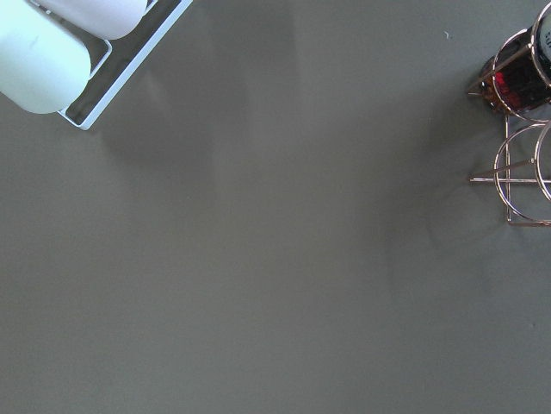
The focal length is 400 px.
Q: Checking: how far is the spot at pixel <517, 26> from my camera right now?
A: Estimated at 41.0 cm.
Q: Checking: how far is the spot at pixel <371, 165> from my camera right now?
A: Estimated at 40.7 cm.
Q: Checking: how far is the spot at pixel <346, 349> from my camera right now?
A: Estimated at 39.8 cm.
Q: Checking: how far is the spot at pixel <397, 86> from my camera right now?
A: Estimated at 41.1 cm.
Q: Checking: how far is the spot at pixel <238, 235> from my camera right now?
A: Estimated at 40.7 cm.
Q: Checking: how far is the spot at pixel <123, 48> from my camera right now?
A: Estimated at 41.5 cm.
